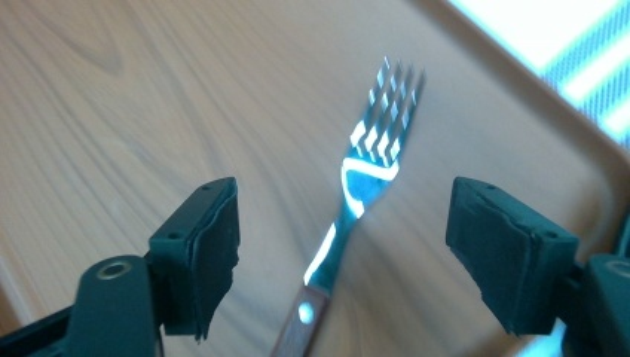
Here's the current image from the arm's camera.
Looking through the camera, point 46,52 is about 19 cm away.
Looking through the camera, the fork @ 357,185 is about 16 cm away.
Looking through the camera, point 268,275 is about 15 cm away.
